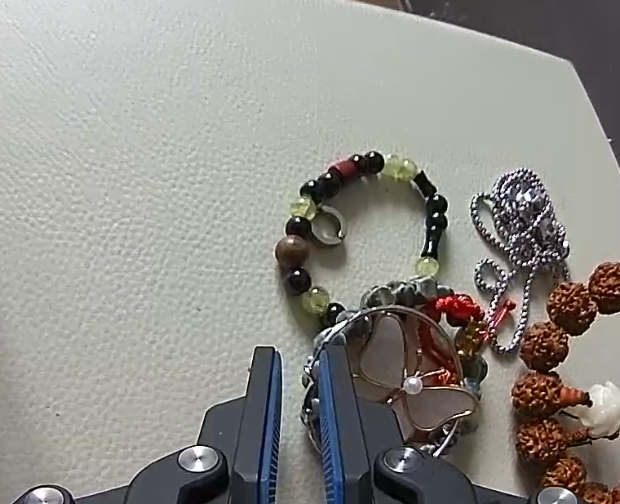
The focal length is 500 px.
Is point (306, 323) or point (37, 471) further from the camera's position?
point (306, 323)

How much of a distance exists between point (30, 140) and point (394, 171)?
0.12 meters

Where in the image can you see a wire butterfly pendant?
[415, 391]

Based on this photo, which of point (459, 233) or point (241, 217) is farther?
point (459, 233)

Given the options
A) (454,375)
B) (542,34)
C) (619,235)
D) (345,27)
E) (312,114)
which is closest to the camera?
(454,375)

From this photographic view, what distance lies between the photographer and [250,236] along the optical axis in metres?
0.15

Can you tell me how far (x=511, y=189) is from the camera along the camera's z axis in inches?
7.90

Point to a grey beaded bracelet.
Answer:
(377,296)

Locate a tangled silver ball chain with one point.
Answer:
(521, 236)

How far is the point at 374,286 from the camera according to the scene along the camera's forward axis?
0.16 meters

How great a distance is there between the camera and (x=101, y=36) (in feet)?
0.49

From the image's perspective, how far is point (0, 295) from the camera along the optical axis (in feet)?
0.37

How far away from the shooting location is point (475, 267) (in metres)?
0.18

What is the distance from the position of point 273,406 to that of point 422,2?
999 mm

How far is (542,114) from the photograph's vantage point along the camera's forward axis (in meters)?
0.24

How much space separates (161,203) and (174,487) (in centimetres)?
8.8

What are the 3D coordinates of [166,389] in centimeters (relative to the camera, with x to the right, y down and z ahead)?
(-3.7, 3.6, 12.3)

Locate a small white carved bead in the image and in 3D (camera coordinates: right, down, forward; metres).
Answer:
(607, 403), at (0.115, 0.059, 0.163)

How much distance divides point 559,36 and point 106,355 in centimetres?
75.6

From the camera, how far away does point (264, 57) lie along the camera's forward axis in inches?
6.86

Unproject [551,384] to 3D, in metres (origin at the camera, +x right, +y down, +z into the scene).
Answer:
(0.086, 0.047, 0.160)
